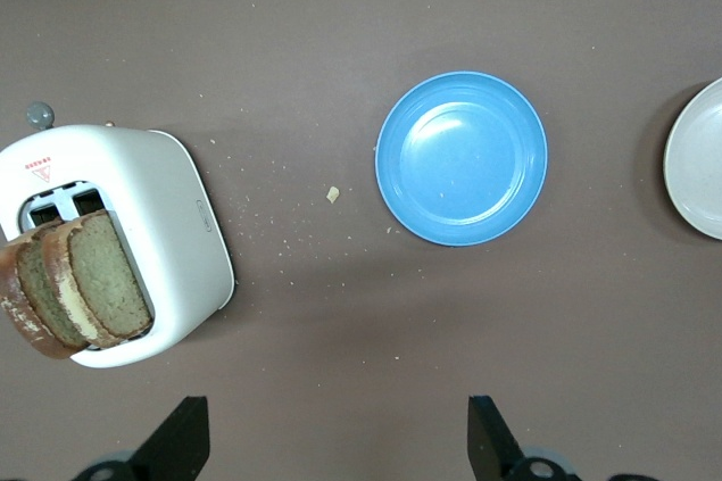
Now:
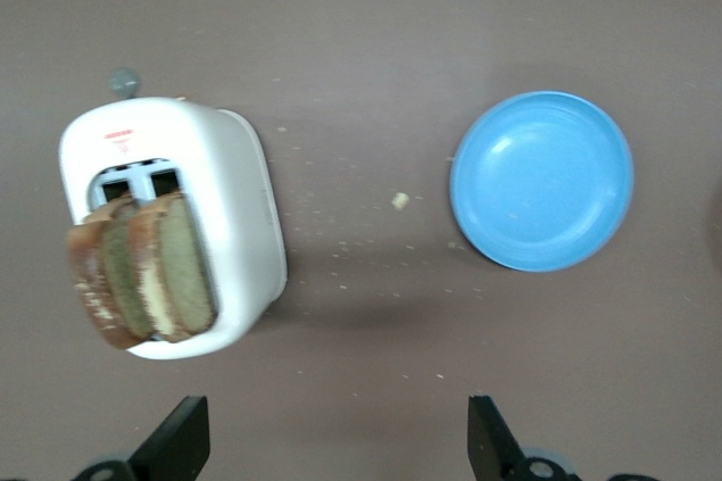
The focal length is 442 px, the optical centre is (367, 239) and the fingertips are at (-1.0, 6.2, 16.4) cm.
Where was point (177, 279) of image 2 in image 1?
[99, 288]
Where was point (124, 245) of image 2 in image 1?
[43, 262]
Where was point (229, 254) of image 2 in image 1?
[156, 261]
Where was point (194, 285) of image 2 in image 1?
[124, 293]
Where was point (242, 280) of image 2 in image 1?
[174, 284]
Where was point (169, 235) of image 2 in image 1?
[86, 249]
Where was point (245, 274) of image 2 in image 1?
[176, 279]
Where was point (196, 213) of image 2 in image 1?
[120, 227]
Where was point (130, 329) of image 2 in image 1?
[60, 338]
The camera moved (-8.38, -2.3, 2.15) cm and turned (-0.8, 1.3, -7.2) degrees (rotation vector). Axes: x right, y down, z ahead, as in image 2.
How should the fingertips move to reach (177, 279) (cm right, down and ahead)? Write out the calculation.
In image 1: (99, 288)
Lens distortion: small
Corrected for the turn = (99, 288) rotated by (0.8, -1.3, 7.2) degrees = (82, 247)
Parallax in x = 82 − 177 = -95 px
Pixels from centre = 82 − 367 = -285 px
Depth = (focal length × move right − pixels from centre × move ahead) ÷ parallax = (442 × (-8.38) − (-285) × 2.15) ÷ (-95) = (-3703.96 − (-612.75)) ÷ (-95) = -3091.21 ÷ (-95) = 32.5 cm
Right of the camera = (x − centre x) × depth ÷ focal length = (177 − 367) × 32.5 ÷ 442 = -14.0 cm
Down from the camera = (y − centre y) × depth ÷ focal length = (279 − 239) × 32.5 ÷ 442 = 2.9 cm
Offset = (right, down, depth) − fingertips = (-14.0, 2.9, 32.5) − (-1.0, 6.2, 16.4) = (-13.0, -3.3, 16.1) cm
Would closing now pinch that exact spot? no
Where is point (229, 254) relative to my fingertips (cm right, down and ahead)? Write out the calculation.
In image 1: (156, 261)
Lens distortion: small
Corrected for the turn = (156, 261) rotated by (0.8, -1.3, 7.2) degrees = (143, 228)
Parallax in x = 143 − 229 = -86 px
Pixels from centre = 143 − 367 = -224 px
Depth = (focal length × move right − pixels from centre × move ahead) ÷ parallax = (442 × (-8.38) − (-224) × 2.15) ÷ (-86) = (-3703.96 − (-481.6)) ÷ (-86) = -3222.36 ÷ (-86) = 37.5 cm
Right of the camera = (x − centre x) × depth ÷ focal length = (229 − 367) × 37.5 ÷ 442 = -11.7 cm
Down from the camera = (y − centre y) × depth ÷ focal length = (254 − 239) × 37.5 ÷ 442 = 1.3 cm
Offset = (right, down, depth) − fingertips = (-11.7, 1.3, 37.5) − (-1.0, 6.2, 16.4) = (-10.7, -4.9, 21.1) cm
Would closing now pinch that exact spot? no
